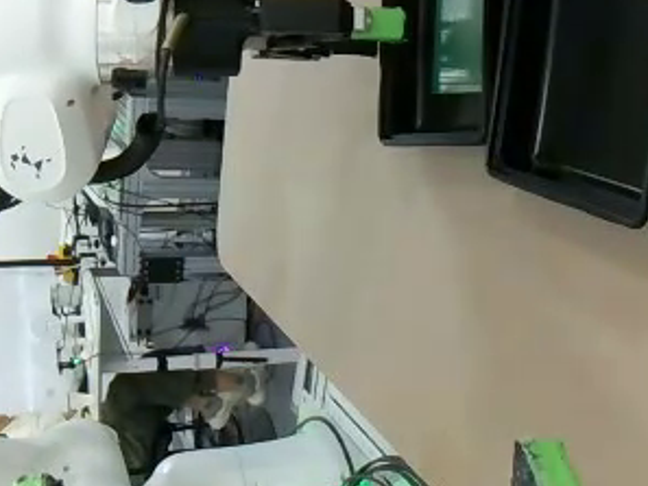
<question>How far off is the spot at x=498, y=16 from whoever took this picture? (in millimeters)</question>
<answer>About 481 mm.</answer>
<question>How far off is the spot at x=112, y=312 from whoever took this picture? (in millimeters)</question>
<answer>2858 mm from the camera.</answer>
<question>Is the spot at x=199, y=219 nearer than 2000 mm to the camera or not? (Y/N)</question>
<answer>N</answer>
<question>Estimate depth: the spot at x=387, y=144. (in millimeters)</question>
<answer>It's roughly 615 mm from the lens.</answer>
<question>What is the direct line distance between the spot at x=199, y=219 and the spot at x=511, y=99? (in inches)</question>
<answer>They're about 92.1 in apart.</answer>
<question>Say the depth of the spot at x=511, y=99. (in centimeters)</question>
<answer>Maybe 46.7 cm.</answer>
